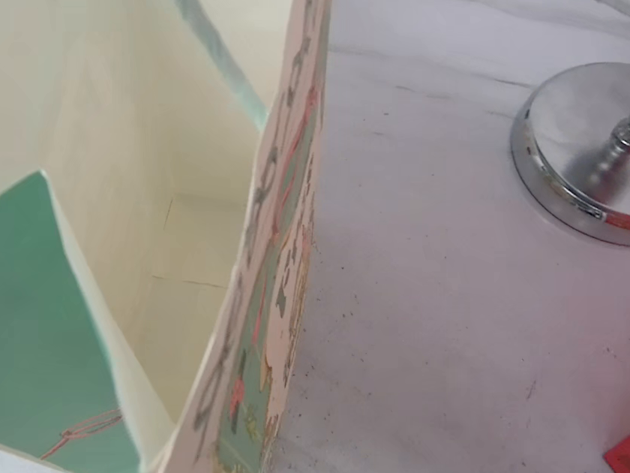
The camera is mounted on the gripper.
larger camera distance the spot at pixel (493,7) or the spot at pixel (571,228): the spot at pixel (493,7)
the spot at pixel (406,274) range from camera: 377 mm
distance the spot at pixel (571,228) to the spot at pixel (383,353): 170 mm
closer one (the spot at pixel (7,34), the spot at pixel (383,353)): the spot at pixel (7,34)
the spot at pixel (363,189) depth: 408 mm
